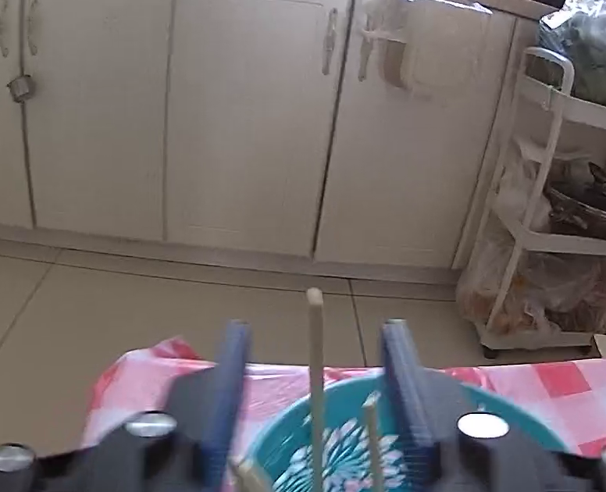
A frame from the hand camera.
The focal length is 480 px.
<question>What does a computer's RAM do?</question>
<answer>Temporarily stores data in use</answer>
<question>Looking at this photo, what's the depth of the point at (x=299, y=326) in metres? Return JSON.</question>
<answer>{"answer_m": 1.082}</answer>
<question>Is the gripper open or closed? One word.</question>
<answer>Open</answer>
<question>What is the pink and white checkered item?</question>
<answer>A plastic-looking tablecloth</answer>
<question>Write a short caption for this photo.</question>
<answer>Robot gripper reaching in a kitchen</answer>
<question>Tell me the distance from the camera to the point at (x=511, y=195). Measure in metres. Return JSON.</question>
<answer>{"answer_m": 0.925}</answer>
